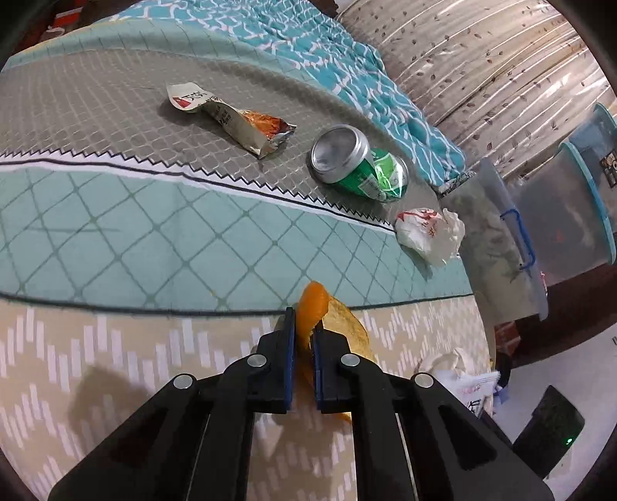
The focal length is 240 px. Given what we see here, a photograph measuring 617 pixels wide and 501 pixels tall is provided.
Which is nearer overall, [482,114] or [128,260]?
[128,260]

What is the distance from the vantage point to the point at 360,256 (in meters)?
0.199

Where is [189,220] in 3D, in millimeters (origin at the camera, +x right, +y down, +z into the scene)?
(-63, -22, 121)

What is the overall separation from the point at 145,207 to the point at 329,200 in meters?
0.152

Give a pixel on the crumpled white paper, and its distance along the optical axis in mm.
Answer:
[430, 235], 243 mm

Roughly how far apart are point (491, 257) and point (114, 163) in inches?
28.40

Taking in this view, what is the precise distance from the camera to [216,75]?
0.675 feet

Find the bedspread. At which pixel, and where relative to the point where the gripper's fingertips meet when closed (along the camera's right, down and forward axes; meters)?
[116, 231], offset (-0.093, -0.049, -0.039)

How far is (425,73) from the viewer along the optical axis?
0.994 metres

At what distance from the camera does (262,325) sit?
121 millimetres

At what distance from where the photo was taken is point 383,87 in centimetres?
78.7

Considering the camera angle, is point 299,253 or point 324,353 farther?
point 299,253

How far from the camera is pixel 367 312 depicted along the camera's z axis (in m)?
0.175

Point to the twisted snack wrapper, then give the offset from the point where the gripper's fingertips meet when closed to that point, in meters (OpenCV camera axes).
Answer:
[228, 118], offset (-0.060, -0.149, 0.029)

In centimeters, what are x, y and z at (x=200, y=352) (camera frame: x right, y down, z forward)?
(-4.7, 4.3, 9.6)

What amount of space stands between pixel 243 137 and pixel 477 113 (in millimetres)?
1385

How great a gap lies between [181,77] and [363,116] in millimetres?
289

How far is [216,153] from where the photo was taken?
0.154 meters

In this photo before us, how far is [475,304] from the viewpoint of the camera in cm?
36.8

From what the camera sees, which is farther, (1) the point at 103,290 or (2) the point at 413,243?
(2) the point at 413,243
